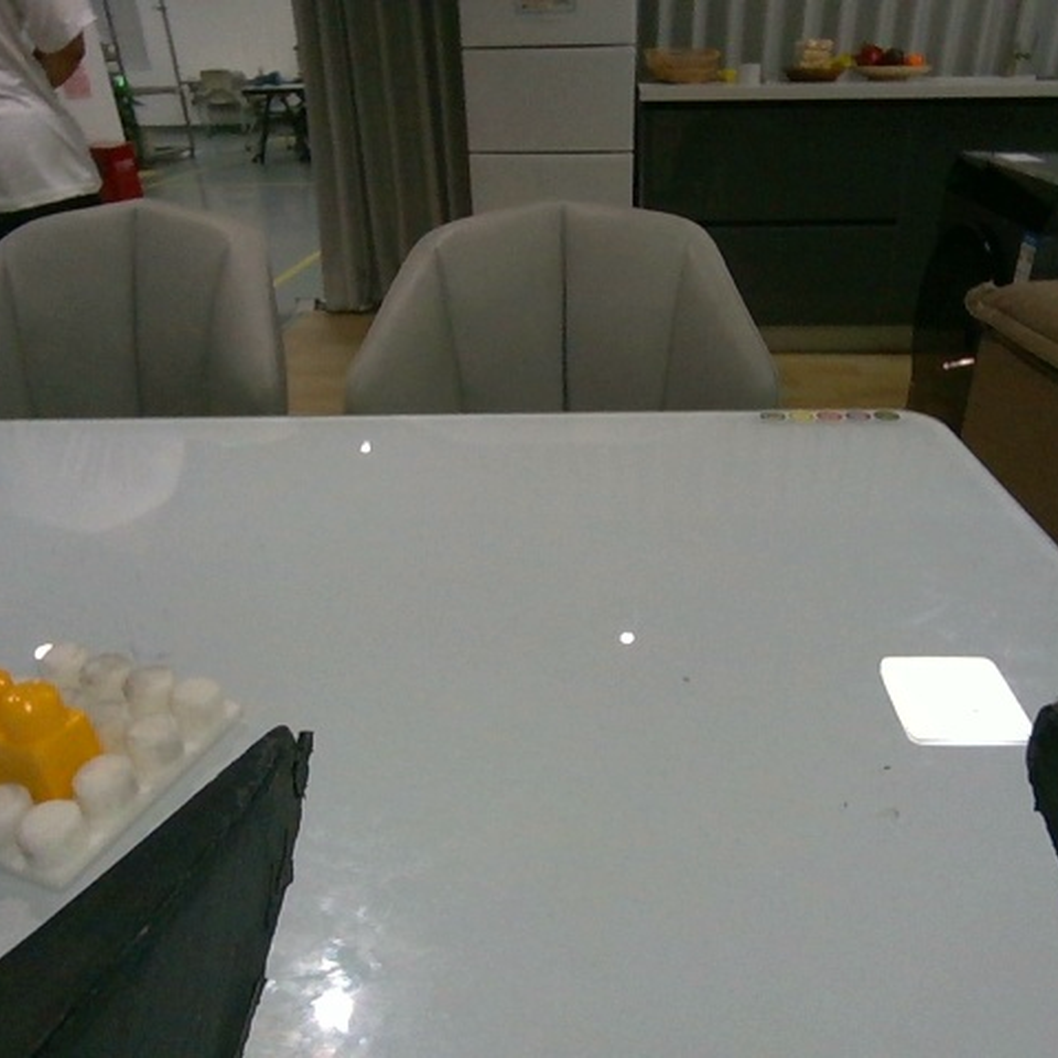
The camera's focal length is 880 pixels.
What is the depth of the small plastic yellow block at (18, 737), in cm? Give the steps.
True size ~ 4.7 cm
Opposite edges: (4, 780), (38, 683)
Apparent size = sqrt((38 - 4)**2 + (780 - 683)**2) = 103 px
Depth = focal length * true size / apparent size = 880 * 4.7 / 103 = 40.2 cm
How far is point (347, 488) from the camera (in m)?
0.76
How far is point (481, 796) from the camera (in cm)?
44.4
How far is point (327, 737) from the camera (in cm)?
48.4
